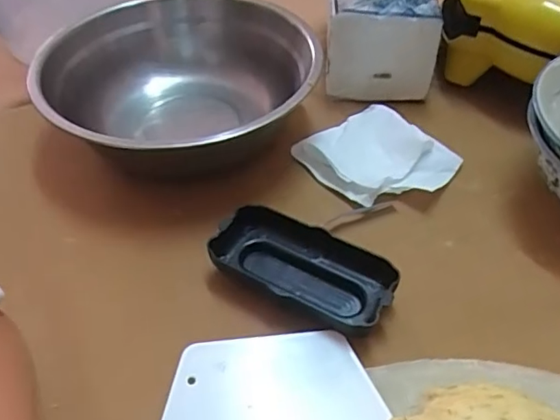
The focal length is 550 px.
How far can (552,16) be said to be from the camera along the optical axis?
0.426m

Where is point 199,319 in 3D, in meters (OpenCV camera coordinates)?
(-0.049, 0.067, 0.331)

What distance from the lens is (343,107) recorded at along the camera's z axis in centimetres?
47.6

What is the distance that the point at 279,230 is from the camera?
1.148 feet

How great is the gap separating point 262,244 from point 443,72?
247 mm

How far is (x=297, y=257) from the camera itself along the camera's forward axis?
35.0 cm

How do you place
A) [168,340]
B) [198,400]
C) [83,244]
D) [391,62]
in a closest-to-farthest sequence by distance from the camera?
1. [198,400]
2. [168,340]
3. [83,244]
4. [391,62]

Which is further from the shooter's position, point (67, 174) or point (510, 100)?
point (510, 100)

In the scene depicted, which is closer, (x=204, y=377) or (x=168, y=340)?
(x=204, y=377)

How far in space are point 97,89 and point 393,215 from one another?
25.4cm

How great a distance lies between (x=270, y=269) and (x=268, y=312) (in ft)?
0.127

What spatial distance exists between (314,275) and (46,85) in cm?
26.1

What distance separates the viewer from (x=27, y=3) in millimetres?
469

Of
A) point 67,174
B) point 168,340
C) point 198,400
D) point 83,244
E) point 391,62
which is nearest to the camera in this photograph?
point 198,400

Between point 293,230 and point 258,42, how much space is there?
0.185 metres

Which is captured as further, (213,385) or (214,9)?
(214,9)

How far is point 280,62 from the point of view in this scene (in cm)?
44.2

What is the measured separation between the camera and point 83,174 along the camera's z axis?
0.405 meters

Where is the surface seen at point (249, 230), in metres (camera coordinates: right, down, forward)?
(-0.020, 0.013, 0.356)

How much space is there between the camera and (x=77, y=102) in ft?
1.429

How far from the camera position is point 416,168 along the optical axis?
1.330 ft

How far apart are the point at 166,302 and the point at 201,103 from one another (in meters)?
0.213

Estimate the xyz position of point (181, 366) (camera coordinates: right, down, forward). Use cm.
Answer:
(-5.1, 8.2, 28.7)
